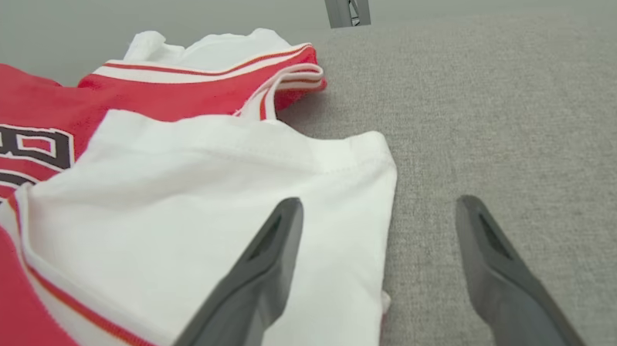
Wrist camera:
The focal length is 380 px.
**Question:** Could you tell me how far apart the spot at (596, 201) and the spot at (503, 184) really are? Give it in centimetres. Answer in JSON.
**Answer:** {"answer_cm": 3.5}

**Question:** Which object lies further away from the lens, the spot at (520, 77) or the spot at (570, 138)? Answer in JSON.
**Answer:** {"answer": "spot at (520, 77)"}

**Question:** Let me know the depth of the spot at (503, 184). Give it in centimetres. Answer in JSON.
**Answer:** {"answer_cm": 14.9}

